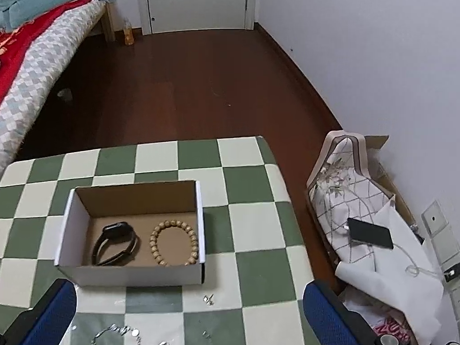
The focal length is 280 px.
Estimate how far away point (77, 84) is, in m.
1.563
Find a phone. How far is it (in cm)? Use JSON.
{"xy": [366, 233], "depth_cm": 64.3}
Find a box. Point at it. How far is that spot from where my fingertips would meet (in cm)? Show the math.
Where the fingertips would meet: at (191, 279), depth: about 12.9 cm
Box: at (140, 204), depth: about 40.7 cm
Forward = object depth - fingertip depth = 40.7 - 12.9 = 27.8 cm
Right of the fingertips: about -7.4 cm
Down from the fingertips: about -3.4 cm
Straight-line distance = sqrt(forward^2 + right^2 + down^2) = sqrt(27.8^2 + (-7.4)^2 + (-3.4)^2) = 29.0 cm
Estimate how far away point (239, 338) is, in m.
0.314
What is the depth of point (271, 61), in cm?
164.6
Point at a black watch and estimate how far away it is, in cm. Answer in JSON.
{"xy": [119, 231], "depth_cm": 38.3}
